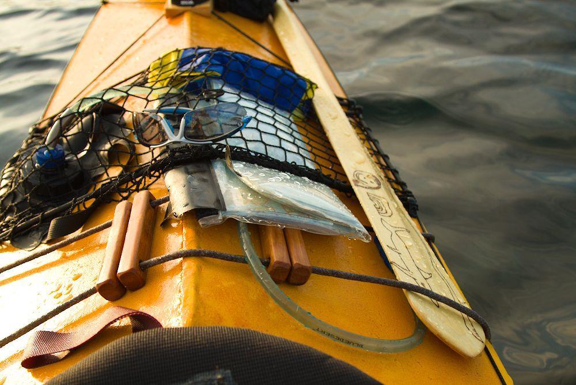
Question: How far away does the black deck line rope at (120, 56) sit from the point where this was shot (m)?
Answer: The black deck line rope at (120, 56) sits about 1.040 m away.

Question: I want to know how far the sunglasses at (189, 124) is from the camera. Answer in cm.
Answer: The depth is 66.3 cm.

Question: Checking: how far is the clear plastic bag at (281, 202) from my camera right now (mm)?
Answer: 611 mm, roughly.

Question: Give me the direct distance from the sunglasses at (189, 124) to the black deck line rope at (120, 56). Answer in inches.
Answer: ~18.0 in

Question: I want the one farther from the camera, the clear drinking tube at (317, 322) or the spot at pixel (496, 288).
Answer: It's the spot at pixel (496, 288).

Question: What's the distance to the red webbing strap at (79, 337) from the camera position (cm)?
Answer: I'd say 53.2 cm.

